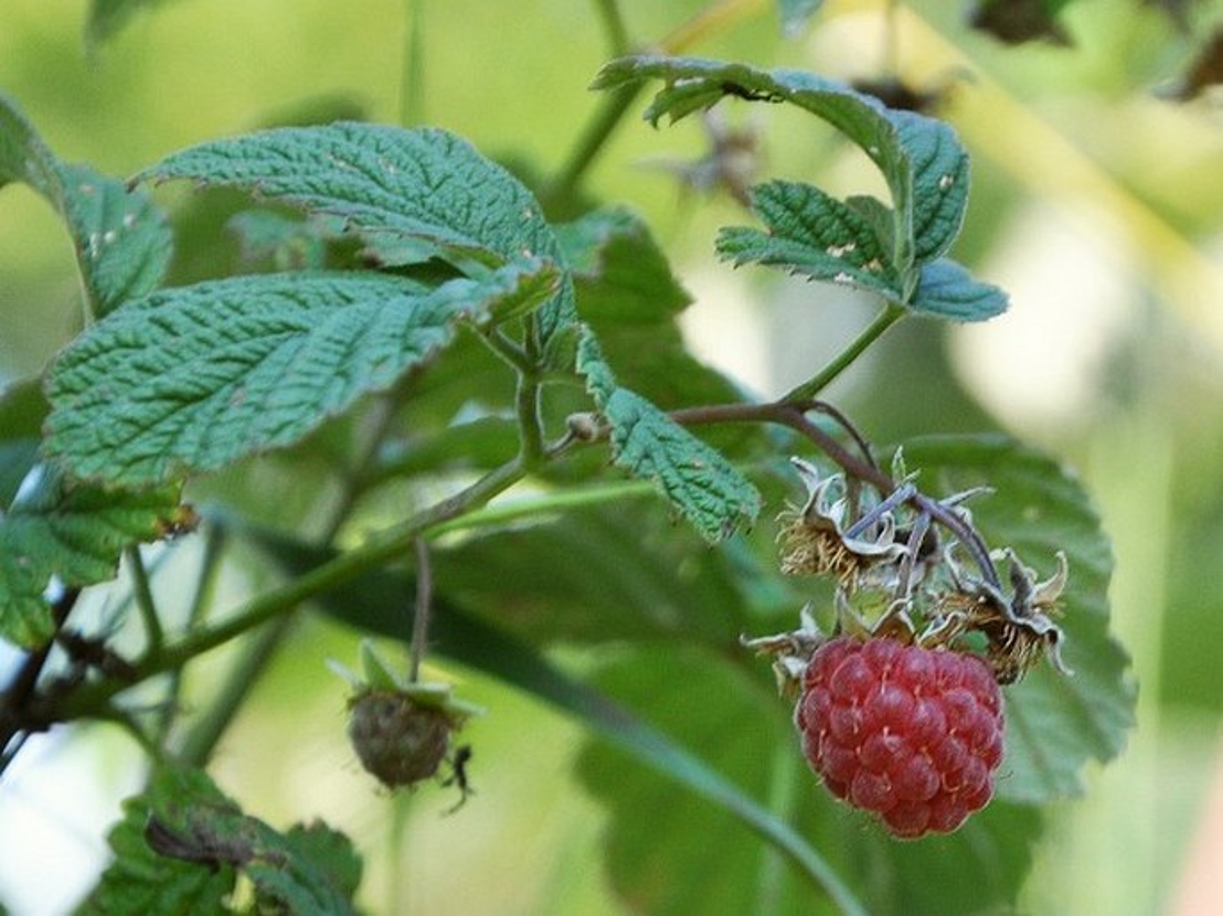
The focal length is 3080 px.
How far is the red raspberry at (902, 731) from me, looking through this camera, in inches? Leave out the unit. Answer: 9.9
What is the distance between the camera and the green leaf at (254, 365), in inches? Leave out the unit. Answer: 9.1
Give me the depth of the thin branch at (300, 588). Report lengths in inches. Leave out the unit. Answer: 11.0
i need the depth for the spot at pixel (1063, 745)
Report lengths in inches. Leave out the unit. Answer: 12.6
